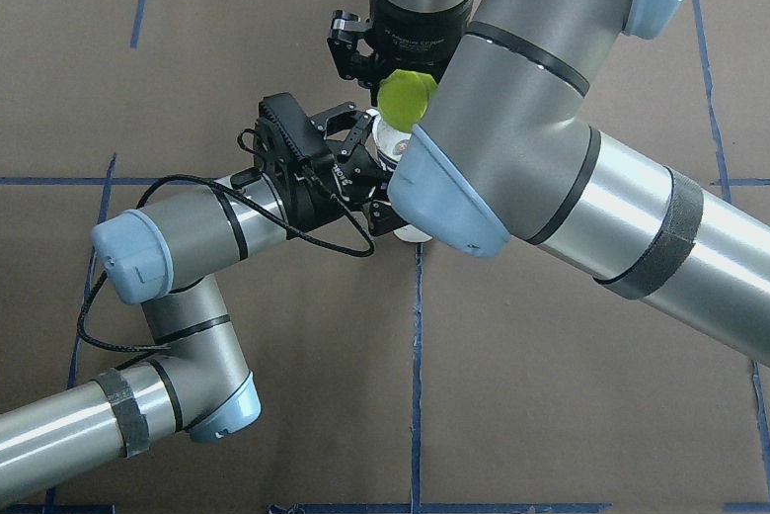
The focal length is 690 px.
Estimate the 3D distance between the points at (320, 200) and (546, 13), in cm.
33.4
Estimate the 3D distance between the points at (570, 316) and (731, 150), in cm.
32.6
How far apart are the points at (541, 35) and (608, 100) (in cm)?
63.4
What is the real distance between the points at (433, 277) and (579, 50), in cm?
52.2
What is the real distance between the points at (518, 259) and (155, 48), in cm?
58.5
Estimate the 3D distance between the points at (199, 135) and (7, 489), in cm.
50.7
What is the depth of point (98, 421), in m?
0.60
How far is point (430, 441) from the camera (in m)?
0.78
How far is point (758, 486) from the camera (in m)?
0.77
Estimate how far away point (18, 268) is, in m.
0.85
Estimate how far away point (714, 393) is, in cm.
80.0
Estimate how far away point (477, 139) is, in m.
0.36
